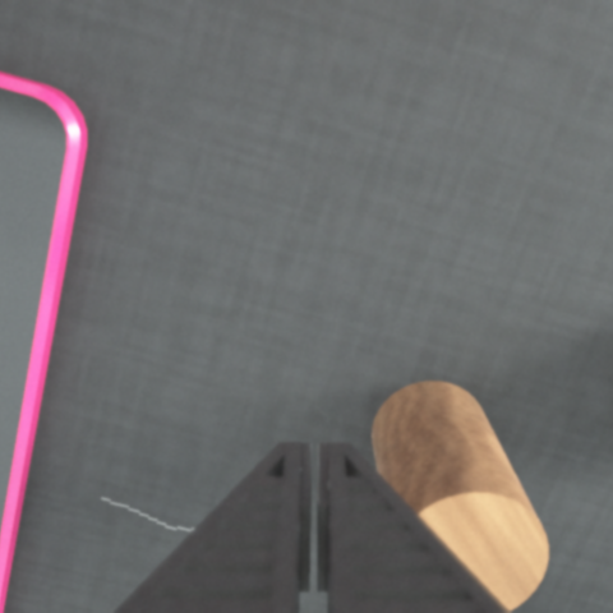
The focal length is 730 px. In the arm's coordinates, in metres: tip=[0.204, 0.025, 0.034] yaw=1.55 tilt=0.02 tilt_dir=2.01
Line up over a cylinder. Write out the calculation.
Cylinder: pixel (461, 485)
Where the gripper would land: (311, 355)
Offset right in the image ~ 0.025 m
Offset up in the image ~ -0.006 m
Image right, in the arm's axes = (cos(yaw), sin(yaw)) = (cos(1.55), sin(1.55)) = (0.021, 1.000)
Image up, in the arm's axes = (-sin(yaw), cos(yaw)) = (-1.000, 0.021)
Move = offset right * image right + offset up * image up = 0.025 * (0.021, 1.000) + (-0.006) * (-1.000, 0.021) = (0.007, 0.025) m
New position = tip + move = (0.204, 0.025) + (0.007, 0.025) = (0.211, 0.050) m
Distance to move = sqrt(0.007**2 + 0.025**2) = 0.026 m
Lined up already (within 0.02 m)? 0.026 >= 0.02, so no
